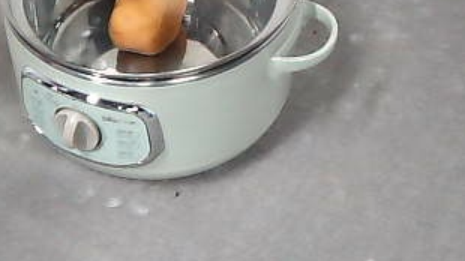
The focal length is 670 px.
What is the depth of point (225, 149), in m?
0.55
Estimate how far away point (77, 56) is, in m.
0.63
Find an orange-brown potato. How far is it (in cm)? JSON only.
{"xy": [152, 2], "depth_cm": 56.5}
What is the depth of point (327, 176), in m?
0.58
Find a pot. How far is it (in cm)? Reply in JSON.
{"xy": [171, 114], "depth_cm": 49.2}
